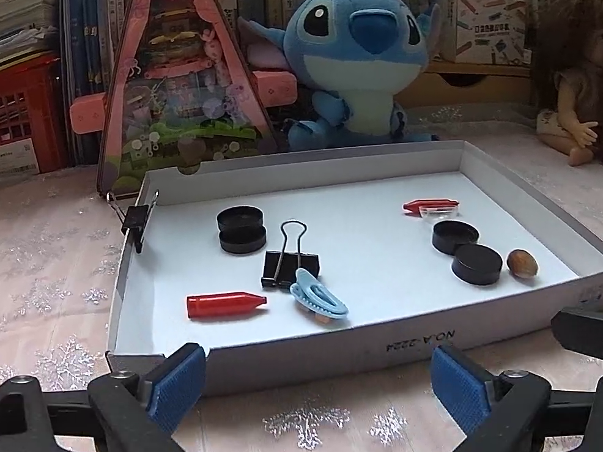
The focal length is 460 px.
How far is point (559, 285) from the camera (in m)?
0.225
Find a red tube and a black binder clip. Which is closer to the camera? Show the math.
Red tube: pixel (227, 306), depth ≈ 25.0 cm
Black binder clip: pixel (291, 266), depth ≈ 27.7 cm
Compare the depths: 25.0 < 27.7
Answer: red tube
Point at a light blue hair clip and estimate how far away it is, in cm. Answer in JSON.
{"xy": [318, 298], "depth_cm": 24.9}
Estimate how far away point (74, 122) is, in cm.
39.0
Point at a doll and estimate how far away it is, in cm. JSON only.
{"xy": [588, 87], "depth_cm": 49.4}
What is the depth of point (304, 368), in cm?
20.4
